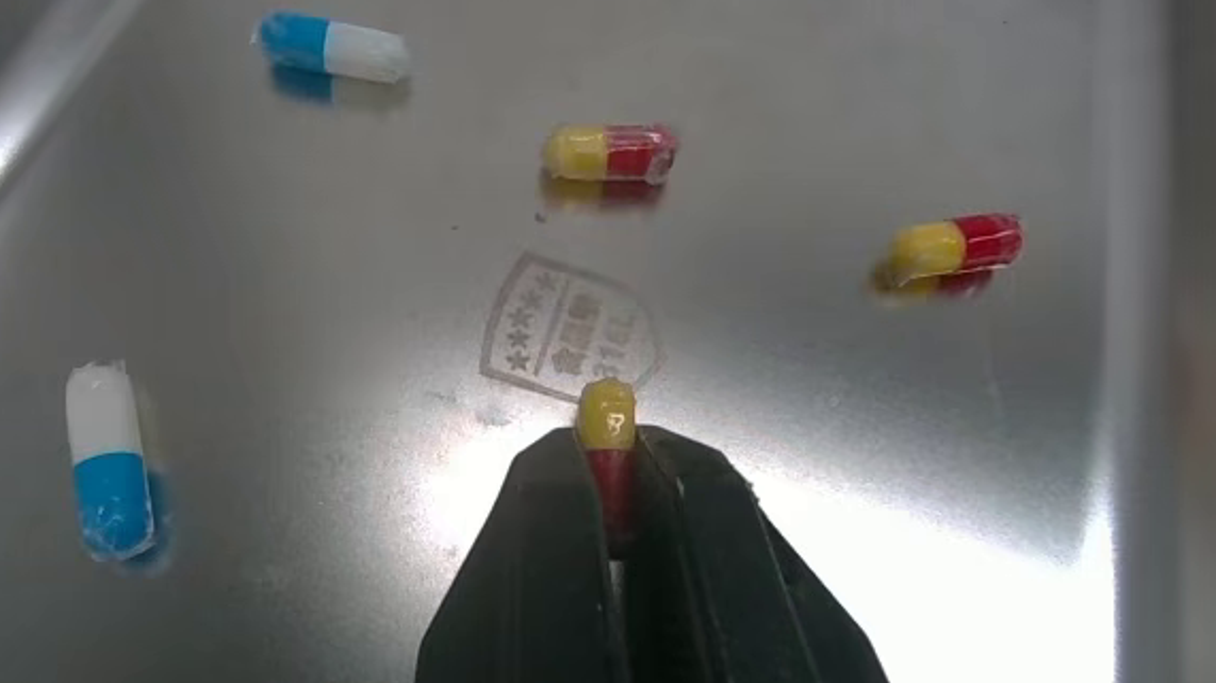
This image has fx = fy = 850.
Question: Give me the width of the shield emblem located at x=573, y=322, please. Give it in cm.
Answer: Somewhere near 2.4cm.

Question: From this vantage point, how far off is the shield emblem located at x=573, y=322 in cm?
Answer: Close to 11.6cm.

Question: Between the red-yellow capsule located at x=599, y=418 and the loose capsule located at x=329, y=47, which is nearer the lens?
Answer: It looks like the red-yellow capsule is nearer.

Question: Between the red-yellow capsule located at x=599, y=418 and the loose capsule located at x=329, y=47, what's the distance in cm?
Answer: Roughly 7.2cm.

